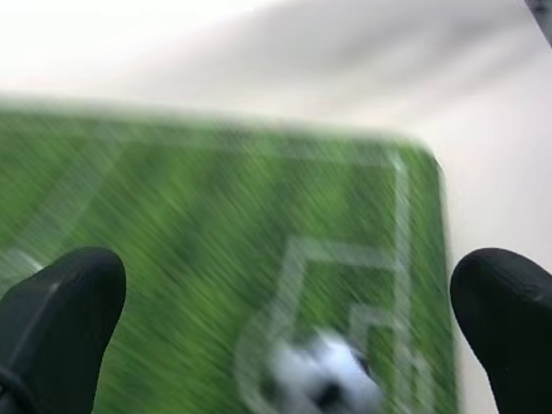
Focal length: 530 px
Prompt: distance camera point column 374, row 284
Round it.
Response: 15cm

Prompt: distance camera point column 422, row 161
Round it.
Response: 18cm

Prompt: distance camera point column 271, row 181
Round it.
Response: 18cm

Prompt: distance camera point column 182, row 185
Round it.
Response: 18cm

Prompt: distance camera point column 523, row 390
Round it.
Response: 8cm

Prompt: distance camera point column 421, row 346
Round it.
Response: 13cm

